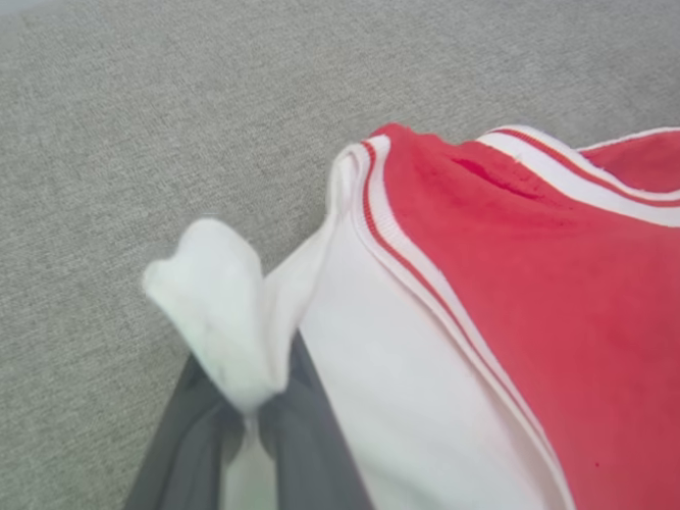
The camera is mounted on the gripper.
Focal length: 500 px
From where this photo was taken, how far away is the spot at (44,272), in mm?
Maybe 155 millimetres.
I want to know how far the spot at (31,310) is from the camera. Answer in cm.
Depth: 14.8 centimetres.
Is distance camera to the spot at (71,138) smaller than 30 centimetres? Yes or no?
Yes.
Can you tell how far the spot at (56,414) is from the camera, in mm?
Somewhere near 134 millimetres.
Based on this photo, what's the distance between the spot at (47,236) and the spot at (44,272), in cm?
That's roughly 1.5 centimetres.
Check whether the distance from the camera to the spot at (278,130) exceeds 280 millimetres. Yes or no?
No.
